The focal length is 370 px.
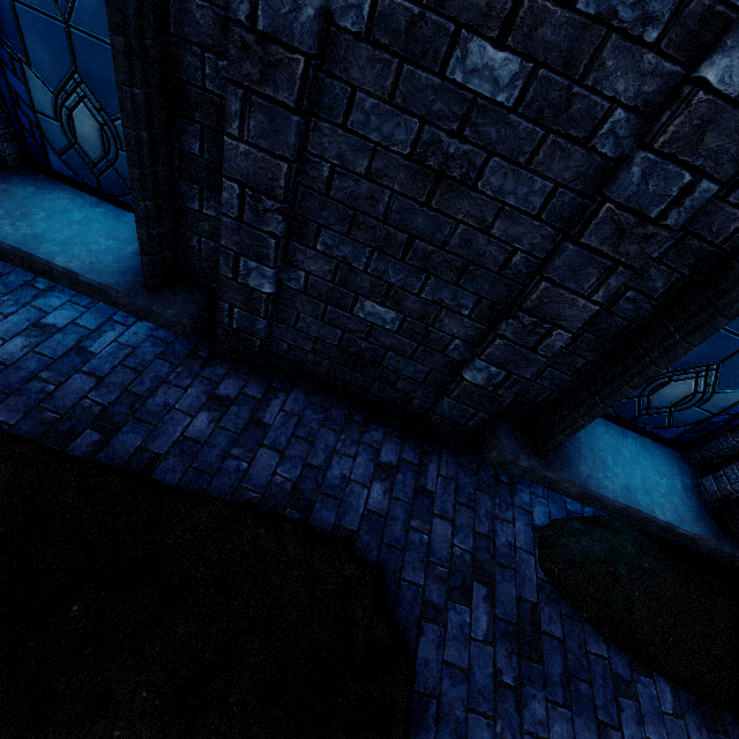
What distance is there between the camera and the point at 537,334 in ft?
8.04

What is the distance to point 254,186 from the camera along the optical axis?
2234mm

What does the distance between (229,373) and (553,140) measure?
2834 mm

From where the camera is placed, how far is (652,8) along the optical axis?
1441 mm

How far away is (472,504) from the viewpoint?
321cm

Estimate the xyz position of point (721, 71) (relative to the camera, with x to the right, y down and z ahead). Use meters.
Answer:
(1.39, -1.18, 1.46)

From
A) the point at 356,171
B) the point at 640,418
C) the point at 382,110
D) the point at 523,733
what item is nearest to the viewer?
the point at 382,110

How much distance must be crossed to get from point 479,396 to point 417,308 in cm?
91

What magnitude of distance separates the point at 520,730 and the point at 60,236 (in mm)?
4630

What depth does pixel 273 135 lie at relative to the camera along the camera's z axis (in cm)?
202

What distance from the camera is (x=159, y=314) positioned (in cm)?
274

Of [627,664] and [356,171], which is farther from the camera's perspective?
[627,664]

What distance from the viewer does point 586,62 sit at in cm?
159

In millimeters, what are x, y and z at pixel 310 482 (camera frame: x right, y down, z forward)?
(-461, 872, 2863)

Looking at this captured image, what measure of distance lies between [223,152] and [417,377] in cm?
205

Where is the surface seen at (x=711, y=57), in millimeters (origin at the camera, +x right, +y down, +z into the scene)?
(1357, -1238, 1465)

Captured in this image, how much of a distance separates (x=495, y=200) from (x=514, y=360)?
1.11 metres

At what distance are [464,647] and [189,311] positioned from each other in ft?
9.99

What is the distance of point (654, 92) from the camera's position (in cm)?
160

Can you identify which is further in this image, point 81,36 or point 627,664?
point 627,664

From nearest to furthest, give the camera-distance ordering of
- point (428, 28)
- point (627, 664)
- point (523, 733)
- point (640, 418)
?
1. point (428, 28)
2. point (523, 733)
3. point (627, 664)
4. point (640, 418)

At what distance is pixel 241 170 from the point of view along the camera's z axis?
7.18ft

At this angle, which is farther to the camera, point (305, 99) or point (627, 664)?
point (627, 664)
